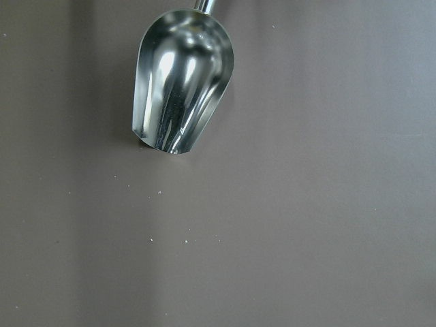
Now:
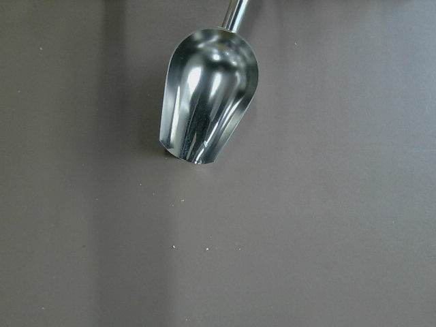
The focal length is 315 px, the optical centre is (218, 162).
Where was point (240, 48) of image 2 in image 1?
[214, 31]
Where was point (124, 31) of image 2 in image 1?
[93, 15]
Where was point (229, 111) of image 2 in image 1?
[204, 97]
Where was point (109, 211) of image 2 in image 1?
[82, 205]
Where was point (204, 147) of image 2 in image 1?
[180, 136]
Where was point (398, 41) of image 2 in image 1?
[379, 22]
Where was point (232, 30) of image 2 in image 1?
[205, 12]
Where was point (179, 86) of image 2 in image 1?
[151, 71]
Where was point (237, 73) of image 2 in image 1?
[212, 57]
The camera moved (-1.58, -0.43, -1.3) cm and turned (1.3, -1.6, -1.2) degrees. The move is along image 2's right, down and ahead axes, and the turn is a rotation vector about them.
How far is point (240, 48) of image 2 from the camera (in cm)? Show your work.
Match in image 1: (214, 31)
Lens distortion: small
Without the rotation = (214, 31) rotated by (-1.3, 1.6, 1.2) degrees = (225, 39)
Parallax in x = 225 - 240 = -15 px
Pixels from centre = 225 - 218 = 7 px
Depth = (focal length · move right - pixels from centre · move ahead) / parallax = (315 · (-1.58) - 7 · (-1.3)) / (-15) = (-497.7 - (-9.1)) / (-15) = -488.6 / (-15) = 32.6 cm
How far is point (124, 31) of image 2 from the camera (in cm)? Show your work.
Match in image 1: (93, 15)
Lens distortion: small
Without the rotation = (93, 15) rotated by (-1.3, 1.6, 1.2) degrees = (107, 23)
Parallax in x = 107 - 124 = -17 px
Pixels from centre = 107 - 218 = -111 px
Depth = (focal length · move right - pixels from centre · move ahead) / parallax = (315 · (-1.58) - (-111) · (-1.3)) / (-17) = (-497.7 - 144.3) / (-17) = -642 / (-17) = 37.8 cm
